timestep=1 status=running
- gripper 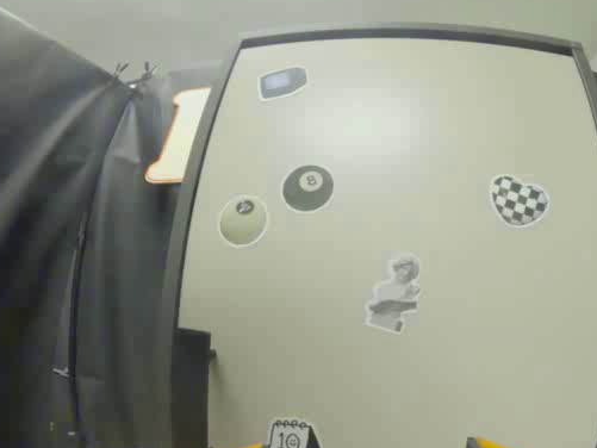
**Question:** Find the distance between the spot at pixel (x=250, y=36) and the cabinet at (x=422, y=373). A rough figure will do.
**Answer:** 17 in

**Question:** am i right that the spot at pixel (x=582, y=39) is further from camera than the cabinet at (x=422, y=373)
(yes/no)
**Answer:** yes

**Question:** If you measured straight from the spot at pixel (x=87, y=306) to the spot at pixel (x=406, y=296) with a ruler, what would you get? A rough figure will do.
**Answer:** 32 in

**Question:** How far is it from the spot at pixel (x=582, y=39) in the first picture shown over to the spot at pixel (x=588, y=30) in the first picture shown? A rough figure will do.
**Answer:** 3 in

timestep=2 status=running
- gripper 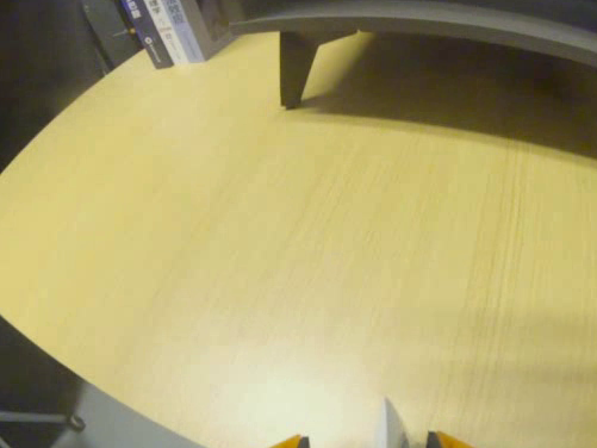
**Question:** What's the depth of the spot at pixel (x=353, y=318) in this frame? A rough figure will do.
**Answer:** 9 in

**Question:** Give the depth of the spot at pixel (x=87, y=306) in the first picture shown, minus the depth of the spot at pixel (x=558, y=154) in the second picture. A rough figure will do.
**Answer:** 21 in

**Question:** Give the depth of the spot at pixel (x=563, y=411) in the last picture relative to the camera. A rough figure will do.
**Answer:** 6 in

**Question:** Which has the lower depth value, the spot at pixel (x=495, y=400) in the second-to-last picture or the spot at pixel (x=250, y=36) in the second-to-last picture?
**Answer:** the spot at pixel (x=495, y=400) in the second-to-last picture

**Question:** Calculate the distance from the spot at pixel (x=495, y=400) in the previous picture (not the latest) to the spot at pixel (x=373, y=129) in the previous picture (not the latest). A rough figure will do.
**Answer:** 10 in

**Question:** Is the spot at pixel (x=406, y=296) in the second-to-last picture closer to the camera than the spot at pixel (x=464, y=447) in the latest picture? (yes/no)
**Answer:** no

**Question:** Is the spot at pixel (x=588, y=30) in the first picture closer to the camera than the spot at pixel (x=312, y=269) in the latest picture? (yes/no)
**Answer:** no

